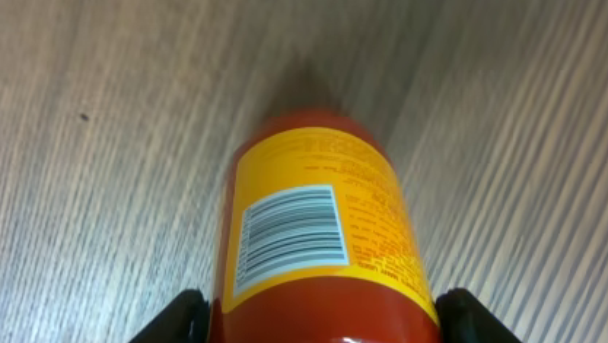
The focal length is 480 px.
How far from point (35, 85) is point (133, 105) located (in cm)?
3.9

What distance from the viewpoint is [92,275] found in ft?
0.70

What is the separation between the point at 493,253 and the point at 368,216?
147 millimetres

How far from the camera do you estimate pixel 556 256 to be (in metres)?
0.22

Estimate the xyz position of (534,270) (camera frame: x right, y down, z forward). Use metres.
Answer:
(0.111, 0.048, 0.225)

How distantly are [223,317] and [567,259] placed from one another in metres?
0.20

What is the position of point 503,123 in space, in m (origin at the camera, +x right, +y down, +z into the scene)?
(0.089, -0.021, 0.206)

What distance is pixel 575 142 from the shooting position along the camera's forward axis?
210mm

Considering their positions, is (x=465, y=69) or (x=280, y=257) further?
(x=465, y=69)

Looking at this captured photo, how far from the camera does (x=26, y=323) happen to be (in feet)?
0.71

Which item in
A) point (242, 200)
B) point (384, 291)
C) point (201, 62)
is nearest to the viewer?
point (384, 291)

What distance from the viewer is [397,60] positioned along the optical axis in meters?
0.20

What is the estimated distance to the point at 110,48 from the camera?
191 mm

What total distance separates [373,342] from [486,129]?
6.19 inches

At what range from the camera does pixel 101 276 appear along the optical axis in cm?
21.3

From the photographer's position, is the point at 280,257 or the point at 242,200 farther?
the point at 242,200

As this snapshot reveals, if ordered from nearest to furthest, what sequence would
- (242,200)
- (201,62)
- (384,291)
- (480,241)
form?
(384,291) < (242,200) < (201,62) < (480,241)

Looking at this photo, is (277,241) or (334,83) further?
(334,83)

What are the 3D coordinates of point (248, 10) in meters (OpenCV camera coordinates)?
(-0.022, -0.065, 0.190)

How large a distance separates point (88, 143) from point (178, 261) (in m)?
0.06

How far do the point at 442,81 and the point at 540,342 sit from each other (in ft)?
0.47

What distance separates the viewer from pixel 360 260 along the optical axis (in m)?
0.09

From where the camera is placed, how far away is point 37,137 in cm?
19.8
